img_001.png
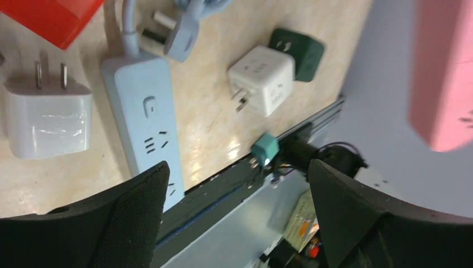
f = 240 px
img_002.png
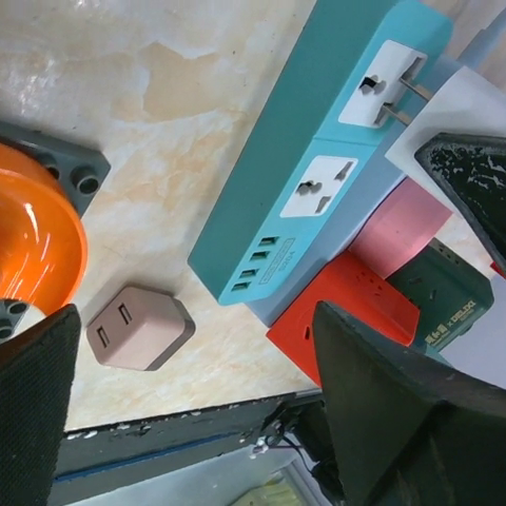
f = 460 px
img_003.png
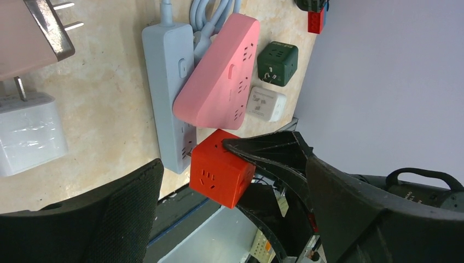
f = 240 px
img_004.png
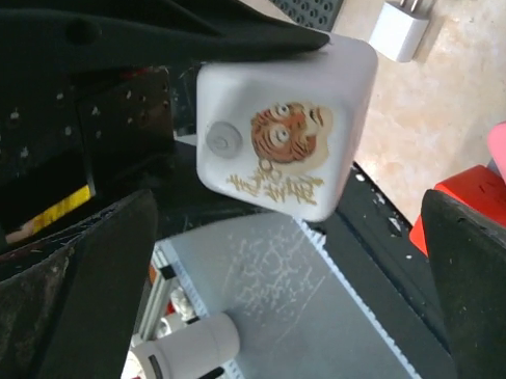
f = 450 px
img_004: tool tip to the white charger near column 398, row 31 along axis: 0.243 m
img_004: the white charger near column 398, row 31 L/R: right
